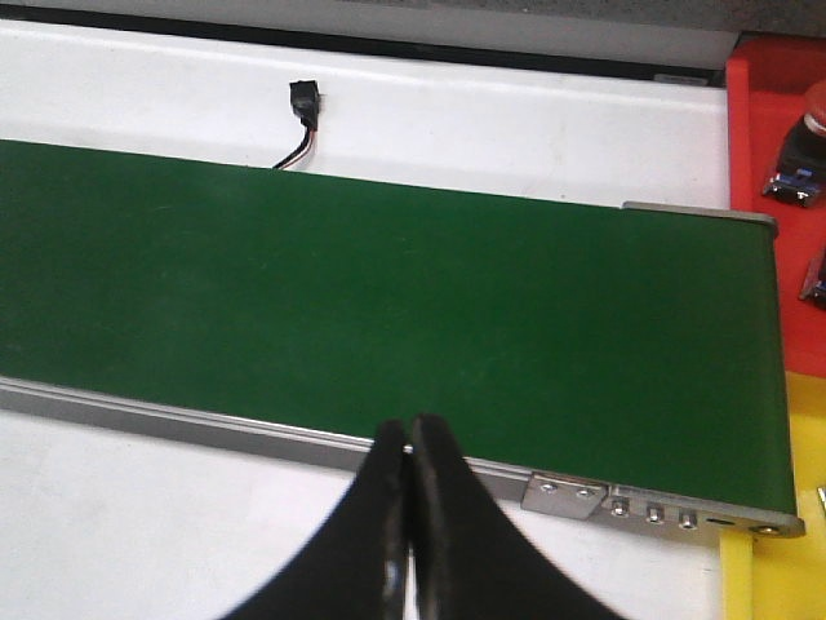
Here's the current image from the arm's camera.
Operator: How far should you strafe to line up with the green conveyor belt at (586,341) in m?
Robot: Right 0.082 metres
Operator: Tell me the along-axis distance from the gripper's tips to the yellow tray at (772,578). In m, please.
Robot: About 0.150 metres
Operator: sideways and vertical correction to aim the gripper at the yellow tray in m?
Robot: Right 0.175 metres / down 0.170 metres
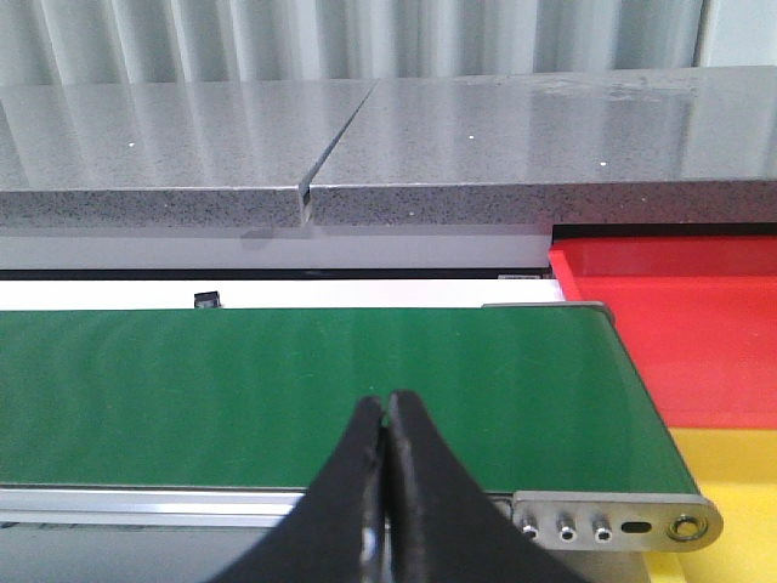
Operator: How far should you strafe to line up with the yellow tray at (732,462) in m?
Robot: Right 0.183 metres
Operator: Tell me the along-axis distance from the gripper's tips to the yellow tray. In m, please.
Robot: About 0.172 metres
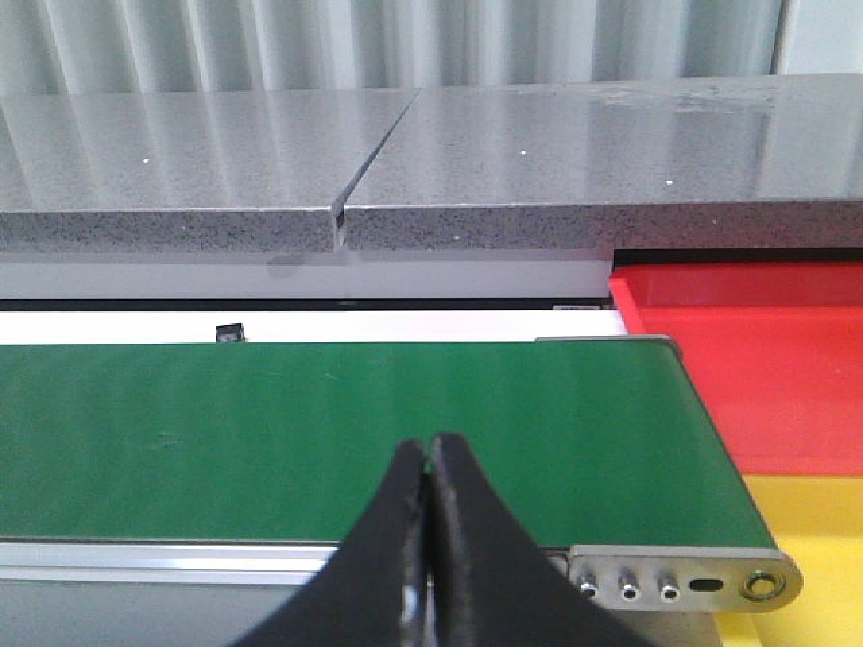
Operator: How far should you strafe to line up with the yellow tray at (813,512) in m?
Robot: Right 0.182 metres
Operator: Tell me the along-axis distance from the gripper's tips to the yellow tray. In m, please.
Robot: About 0.172 metres
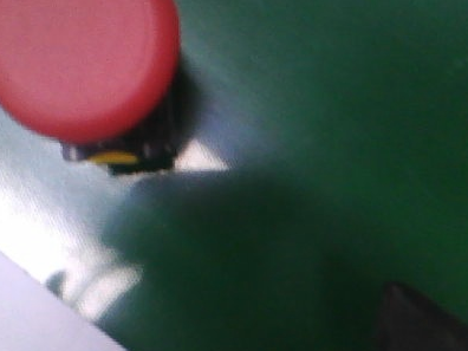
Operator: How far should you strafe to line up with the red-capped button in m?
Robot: Left 0.019 metres
